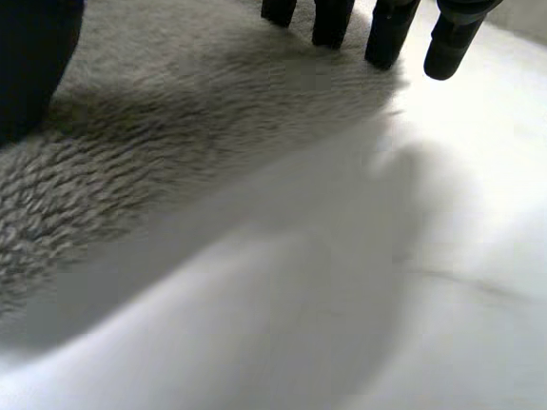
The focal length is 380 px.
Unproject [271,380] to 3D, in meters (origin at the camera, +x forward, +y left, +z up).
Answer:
(0.096, 0.001, -0.044)

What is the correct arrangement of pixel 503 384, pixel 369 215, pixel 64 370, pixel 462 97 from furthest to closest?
pixel 462 97 → pixel 369 215 → pixel 503 384 → pixel 64 370

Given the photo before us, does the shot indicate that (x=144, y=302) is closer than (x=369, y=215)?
Yes

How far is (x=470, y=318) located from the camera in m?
0.124

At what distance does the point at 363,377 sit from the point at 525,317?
0.068 meters

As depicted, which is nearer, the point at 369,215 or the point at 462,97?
the point at 369,215

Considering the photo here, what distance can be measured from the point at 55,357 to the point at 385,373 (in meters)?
0.085

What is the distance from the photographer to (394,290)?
0.412 ft

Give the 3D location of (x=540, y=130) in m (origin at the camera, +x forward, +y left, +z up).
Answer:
(0.255, -0.183, 0.051)

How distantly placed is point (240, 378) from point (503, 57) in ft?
1.427

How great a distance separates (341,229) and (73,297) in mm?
91

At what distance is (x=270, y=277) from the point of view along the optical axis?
11.8 centimetres

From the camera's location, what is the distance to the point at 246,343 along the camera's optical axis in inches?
3.99

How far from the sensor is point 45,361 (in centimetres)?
8.8

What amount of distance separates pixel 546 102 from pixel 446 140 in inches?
6.40

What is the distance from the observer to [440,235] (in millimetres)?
151

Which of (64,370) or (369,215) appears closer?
(64,370)

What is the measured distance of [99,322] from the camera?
9.7cm

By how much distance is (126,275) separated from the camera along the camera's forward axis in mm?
108

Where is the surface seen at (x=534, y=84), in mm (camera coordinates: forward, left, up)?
(337, -236, 109)

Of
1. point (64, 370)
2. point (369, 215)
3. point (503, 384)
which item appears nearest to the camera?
point (64, 370)

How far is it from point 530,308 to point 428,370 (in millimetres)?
54

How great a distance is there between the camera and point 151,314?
10.2 centimetres
